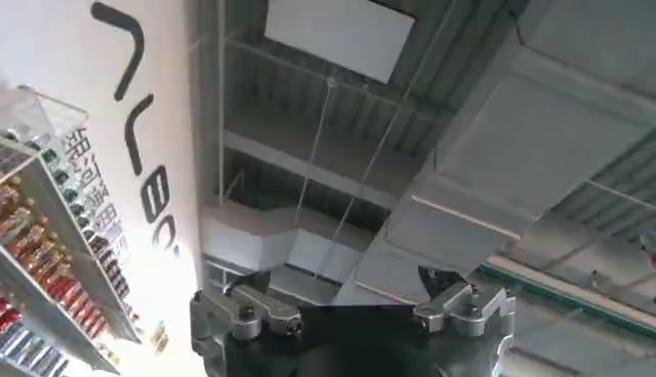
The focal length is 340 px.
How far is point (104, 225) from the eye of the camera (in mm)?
2818

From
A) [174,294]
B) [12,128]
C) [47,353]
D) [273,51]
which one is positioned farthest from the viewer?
[174,294]

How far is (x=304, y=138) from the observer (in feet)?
13.892

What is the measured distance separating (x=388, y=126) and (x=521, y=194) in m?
1.839

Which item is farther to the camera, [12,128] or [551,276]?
[551,276]

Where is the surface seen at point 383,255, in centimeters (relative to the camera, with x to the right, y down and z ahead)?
(57.1, 66.4, 374.3)

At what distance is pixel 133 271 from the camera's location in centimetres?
375.1

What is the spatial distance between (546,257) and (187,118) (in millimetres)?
4344

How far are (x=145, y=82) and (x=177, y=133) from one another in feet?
2.972

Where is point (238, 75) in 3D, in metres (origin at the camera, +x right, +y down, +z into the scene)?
(-1.098, -1.402, 3.962)

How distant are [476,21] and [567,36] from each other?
1.403 metres

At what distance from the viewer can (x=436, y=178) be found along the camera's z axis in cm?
256.1

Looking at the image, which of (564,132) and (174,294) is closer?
(564,132)

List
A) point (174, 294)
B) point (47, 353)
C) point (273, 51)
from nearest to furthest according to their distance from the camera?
1. point (47, 353)
2. point (273, 51)
3. point (174, 294)

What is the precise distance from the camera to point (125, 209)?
3.045 metres

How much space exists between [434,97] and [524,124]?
1.564 metres

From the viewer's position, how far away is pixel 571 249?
156.64 inches

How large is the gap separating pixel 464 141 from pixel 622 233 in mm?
3205

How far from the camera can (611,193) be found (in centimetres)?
358.0

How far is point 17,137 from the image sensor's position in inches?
60.13

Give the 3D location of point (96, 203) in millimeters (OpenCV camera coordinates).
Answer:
(-1815, 63, 2594)

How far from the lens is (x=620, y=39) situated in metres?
1.546

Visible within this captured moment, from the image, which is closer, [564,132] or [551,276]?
[564,132]
